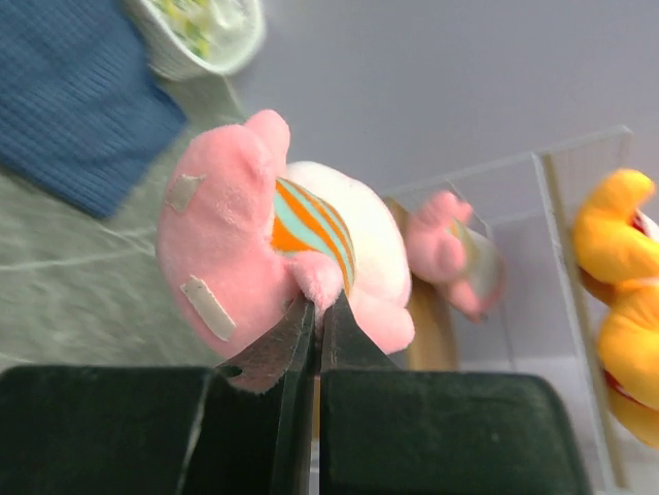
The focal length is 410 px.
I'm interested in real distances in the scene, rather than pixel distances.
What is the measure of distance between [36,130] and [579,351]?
51.5 centimetres

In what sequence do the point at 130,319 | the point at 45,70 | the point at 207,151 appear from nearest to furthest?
the point at 207,151
the point at 45,70
the point at 130,319

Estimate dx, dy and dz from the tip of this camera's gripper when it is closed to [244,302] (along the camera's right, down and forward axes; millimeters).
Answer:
(-26, 1, -14)

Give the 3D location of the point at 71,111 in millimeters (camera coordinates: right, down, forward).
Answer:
(-255, -128, 385)

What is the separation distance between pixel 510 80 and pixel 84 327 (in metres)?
0.57

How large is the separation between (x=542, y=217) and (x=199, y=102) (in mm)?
526

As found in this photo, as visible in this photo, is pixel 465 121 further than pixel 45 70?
Yes

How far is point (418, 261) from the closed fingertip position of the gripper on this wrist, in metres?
0.30

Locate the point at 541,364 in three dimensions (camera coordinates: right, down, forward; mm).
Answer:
(328, 192, 647)

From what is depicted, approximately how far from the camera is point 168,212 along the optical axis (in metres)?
0.14

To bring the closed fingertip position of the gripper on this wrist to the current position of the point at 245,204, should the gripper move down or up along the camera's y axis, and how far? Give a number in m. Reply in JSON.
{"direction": "up", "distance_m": 0.032}

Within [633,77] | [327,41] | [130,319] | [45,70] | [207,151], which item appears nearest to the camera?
[207,151]

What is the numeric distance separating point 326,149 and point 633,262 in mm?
451

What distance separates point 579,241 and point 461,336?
35.9 cm

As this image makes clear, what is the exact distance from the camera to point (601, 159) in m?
0.42

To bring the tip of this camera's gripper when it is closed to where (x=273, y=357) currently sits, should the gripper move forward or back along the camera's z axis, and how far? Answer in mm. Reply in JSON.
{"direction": "back", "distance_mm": 67}

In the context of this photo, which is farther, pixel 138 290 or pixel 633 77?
pixel 633 77

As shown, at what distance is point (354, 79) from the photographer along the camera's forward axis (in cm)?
59.8

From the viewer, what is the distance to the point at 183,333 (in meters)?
0.48

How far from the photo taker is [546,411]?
0.03 metres

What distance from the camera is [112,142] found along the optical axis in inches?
16.60

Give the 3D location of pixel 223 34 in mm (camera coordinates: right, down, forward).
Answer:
(-167, -310, 592)

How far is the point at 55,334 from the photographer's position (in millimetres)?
364

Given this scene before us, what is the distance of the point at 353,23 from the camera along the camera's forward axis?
0.57m

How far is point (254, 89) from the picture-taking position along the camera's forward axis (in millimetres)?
661

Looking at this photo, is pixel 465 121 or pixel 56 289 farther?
pixel 465 121

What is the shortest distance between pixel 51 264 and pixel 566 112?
611mm
